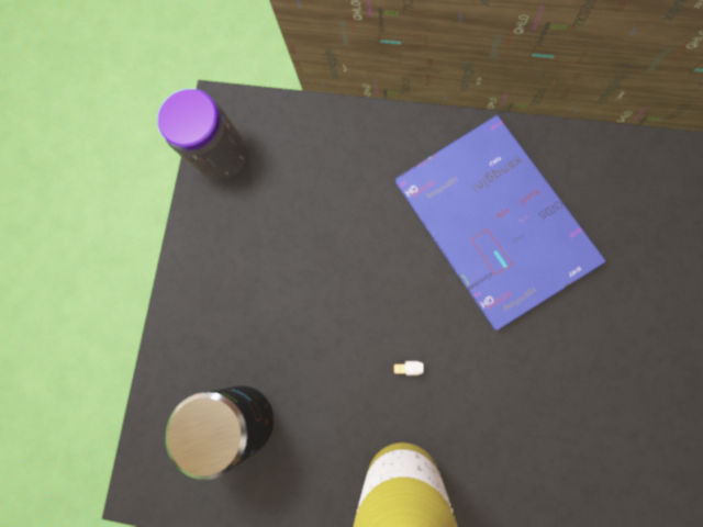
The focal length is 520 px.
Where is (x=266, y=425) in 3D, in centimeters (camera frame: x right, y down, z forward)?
(-8.6, 16.4, 52.3)

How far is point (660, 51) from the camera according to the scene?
0.852 m

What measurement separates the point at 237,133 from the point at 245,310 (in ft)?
0.650

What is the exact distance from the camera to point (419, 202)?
0.577m

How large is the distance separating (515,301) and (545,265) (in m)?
0.051

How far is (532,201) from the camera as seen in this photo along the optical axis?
22.25 inches

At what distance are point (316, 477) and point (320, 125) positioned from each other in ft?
1.293

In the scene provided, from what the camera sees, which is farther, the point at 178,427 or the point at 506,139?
the point at 506,139

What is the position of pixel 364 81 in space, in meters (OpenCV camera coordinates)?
(0.027, -0.387, 1.103)

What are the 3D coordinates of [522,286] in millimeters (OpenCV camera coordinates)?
(182, 24, 551)

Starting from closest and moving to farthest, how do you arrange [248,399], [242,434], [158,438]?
[242,434], [248,399], [158,438]

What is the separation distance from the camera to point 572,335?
21.52 inches

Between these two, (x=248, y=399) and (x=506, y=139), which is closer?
(x=248, y=399)

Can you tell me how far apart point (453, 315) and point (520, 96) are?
26.80 inches

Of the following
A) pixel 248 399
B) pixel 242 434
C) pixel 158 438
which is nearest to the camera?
pixel 242 434

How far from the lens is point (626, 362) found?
1.762 ft

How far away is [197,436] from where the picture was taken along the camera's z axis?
1.495 ft

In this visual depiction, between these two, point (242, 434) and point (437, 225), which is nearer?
point (242, 434)

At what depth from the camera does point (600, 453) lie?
1.722ft

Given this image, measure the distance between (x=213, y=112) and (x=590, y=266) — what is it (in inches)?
16.53

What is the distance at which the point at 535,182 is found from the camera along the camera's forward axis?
1.865ft

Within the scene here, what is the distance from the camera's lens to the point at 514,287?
55.1 cm

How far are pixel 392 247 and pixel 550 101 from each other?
680mm
